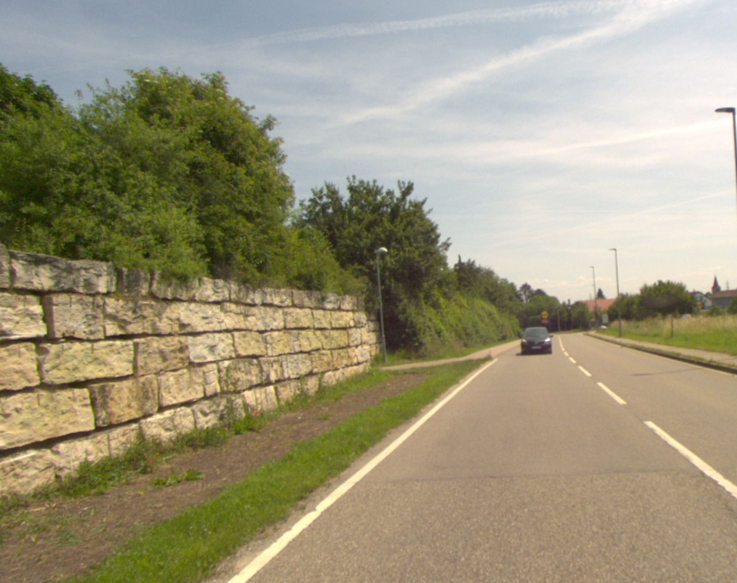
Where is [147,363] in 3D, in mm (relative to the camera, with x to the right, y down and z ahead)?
(-2802, 1011, 8607)

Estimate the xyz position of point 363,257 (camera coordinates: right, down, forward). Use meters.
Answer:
(0.09, -1.52, 26.90)

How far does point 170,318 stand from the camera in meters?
9.14

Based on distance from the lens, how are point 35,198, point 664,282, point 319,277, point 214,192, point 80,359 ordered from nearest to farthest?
point 80,359, point 35,198, point 214,192, point 319,277, point 664,282

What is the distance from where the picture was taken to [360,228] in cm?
2622

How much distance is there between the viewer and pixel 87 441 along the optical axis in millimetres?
7424

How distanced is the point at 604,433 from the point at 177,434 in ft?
20.4

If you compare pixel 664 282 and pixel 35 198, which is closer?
pixel 35 198

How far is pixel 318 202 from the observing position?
29213 mm

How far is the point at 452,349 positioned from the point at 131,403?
81.6 feet

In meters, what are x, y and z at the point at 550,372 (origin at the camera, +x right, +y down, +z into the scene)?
(6.40, 2.82, 18.72)

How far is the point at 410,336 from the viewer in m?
26.6

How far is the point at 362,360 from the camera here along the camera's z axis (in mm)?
17761

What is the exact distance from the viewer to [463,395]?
13418 mm

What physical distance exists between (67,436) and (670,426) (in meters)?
7.88

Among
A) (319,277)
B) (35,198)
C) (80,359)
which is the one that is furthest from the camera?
(319,277)

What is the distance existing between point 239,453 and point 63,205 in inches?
157

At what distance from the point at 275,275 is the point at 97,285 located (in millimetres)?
5232

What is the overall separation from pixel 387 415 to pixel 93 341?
4922mm

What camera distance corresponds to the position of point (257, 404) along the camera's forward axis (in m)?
11.2

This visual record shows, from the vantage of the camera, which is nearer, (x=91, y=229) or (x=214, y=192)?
(x=91, y=229)

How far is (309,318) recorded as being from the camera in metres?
14.3
